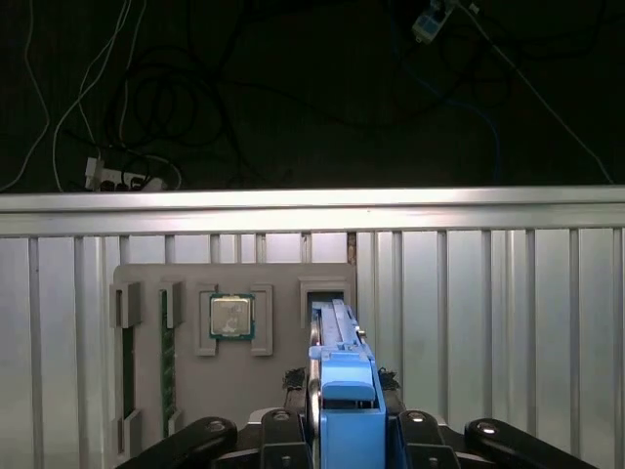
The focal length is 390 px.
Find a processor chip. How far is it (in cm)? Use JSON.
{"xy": [230, 310], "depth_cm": 31.4}
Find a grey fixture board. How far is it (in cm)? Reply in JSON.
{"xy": [225, 378], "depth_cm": 32.7}
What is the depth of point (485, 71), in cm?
114.2
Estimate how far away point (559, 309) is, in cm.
33.9
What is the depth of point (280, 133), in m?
1.146
